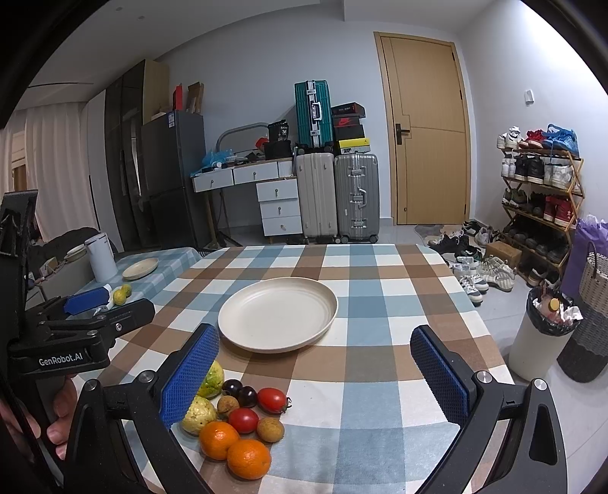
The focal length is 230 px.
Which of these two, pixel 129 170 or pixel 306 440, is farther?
pixel 129 170

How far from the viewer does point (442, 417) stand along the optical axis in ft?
0.64

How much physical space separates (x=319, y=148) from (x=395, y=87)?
1.51 metres

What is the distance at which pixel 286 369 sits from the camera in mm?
297

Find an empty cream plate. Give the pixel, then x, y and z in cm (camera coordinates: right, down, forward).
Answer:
(277,319), at (-6.7, 10.0, 39.9)

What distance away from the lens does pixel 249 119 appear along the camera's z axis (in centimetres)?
248.9

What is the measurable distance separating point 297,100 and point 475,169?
2.53 m

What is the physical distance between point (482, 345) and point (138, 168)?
11.338ft

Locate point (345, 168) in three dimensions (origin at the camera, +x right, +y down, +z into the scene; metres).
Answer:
(0.275, -0.858, 2.009)

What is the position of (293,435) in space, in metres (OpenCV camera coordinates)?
(-0.023, 0.188, 0.203)

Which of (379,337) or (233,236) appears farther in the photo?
(233,236)

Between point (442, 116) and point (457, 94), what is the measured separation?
0.50 metres

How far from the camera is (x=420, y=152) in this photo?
2.56m

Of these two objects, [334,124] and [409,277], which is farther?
[334,124]

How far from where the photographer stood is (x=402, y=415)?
0.21m

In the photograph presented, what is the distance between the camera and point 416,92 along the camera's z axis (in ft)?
7.30

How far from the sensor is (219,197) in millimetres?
2779

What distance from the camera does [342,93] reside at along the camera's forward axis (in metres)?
2.32

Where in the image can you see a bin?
(545, 338)
